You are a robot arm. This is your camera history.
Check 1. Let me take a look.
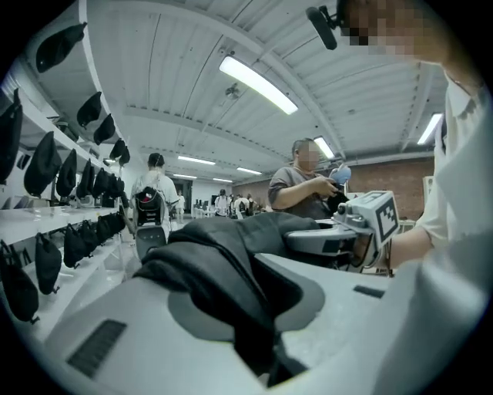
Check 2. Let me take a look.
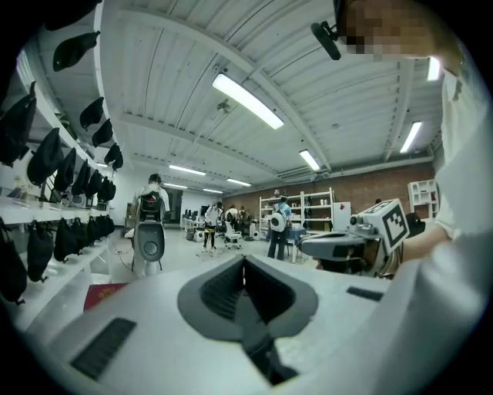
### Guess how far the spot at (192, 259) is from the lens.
~2.47 m

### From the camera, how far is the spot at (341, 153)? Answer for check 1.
~2.81 m

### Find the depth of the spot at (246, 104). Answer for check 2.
~1.30 m

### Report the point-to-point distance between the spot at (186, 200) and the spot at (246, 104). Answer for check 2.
~4.90 m

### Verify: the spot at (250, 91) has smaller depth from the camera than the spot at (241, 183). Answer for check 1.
yes

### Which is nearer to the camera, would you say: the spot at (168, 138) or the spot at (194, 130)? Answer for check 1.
the spot at (194, 130)

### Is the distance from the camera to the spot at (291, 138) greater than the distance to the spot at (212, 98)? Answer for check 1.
yes

